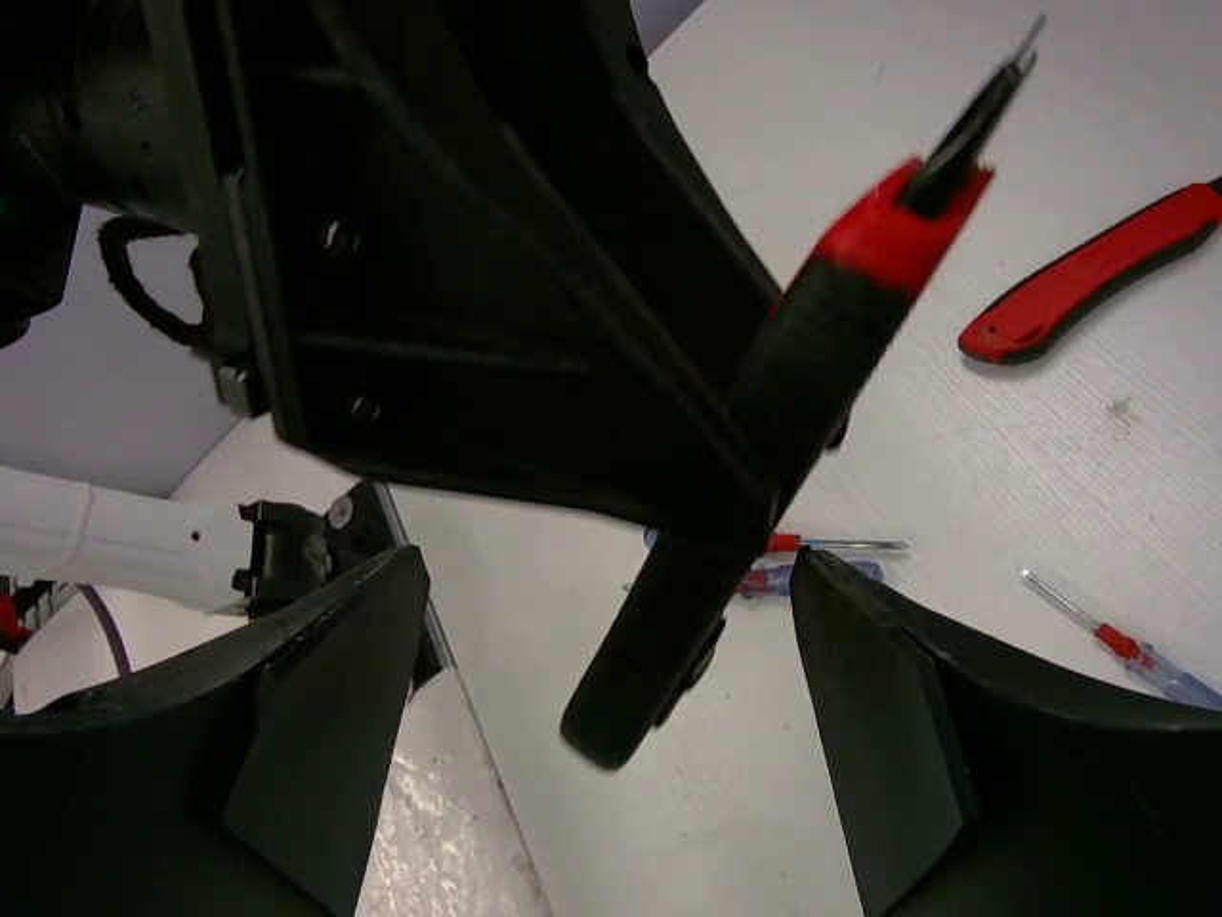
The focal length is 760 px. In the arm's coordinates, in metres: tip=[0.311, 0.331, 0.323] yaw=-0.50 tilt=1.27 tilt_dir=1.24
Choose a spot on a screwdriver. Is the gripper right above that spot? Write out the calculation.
Screwdriver: pixel (1142, 660)
Spot straight below the gripper: (897, 678)
Offset right in the picture ≈ 0.111 m
Offset up in the picture ≈ 0.001 m
Picture right, in the arm's axes = (cos(yaw), sin(yaw)) = (cos(-0.50), sin(-0.50)) = (0.878, -0.479)
Picture up, in the arm's axes = (-sin(yaw), cos(yaw)) = (0.479, 0.878)
Move = offset right · picture right + offset up · picture up = 0.111 · (0.878, -0.479) + 0.001 · (0.479, 0.878) = (0.098, -0.052) m
Target = tip + move = (0.311, 0.331) + (0.098, -0.052) = (0.409, 0.279) m
Distance to move = √(0.098² + (-0.052)²) = 0.111 m
Lined up (within 0.02 m)? 0.111 ≥ 0.02, so no
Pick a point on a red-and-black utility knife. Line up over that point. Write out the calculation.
Red-and-black utility knife: pixel (1045, 304)
Spot straight below the gripper: (897, 678)
Offset right in the picture ≈ 0.108 m
Offset up in the picture ≈ 0.187 m
Picture right, in the arm's axes = (cos(yaw), sin(yaw)) = (cos(-0.50), sin(-0.50)) = (0.878, -0.479)
Picture up, in the arm's axes = (-sin(yaw), cos(yaw)) = (0.479, 0.878)
Move = offset right · picture right + offset up · picture up = 0.108 · (0.878, -0.479) + 0.187 · (0.479, 0.878) = (0.184, 0.112) m
Target = tip + move = (0.311, 0.331) + (0.184, 0.112) = (0.495, 0.443) m
Distance to move = √(0.184² + 0.112²) = 0.215 m
Already lined up (within 0.02 m)? 0.215 ≥ 0.02, so no
